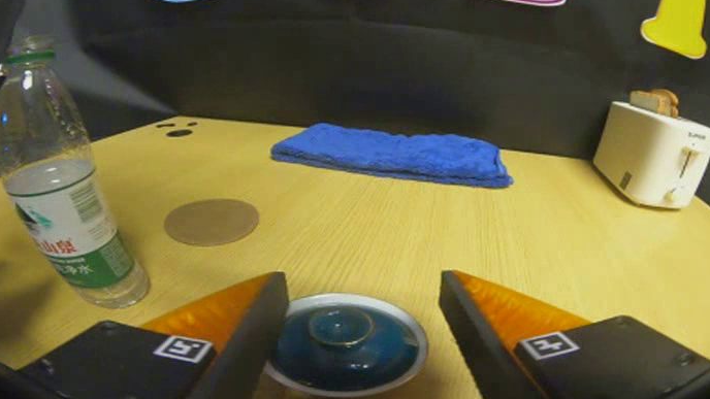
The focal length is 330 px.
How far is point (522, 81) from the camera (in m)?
0.515
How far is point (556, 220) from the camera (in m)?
0.337
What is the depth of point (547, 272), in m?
0.247
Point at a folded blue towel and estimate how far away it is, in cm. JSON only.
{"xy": [390, 154], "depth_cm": 50.0}
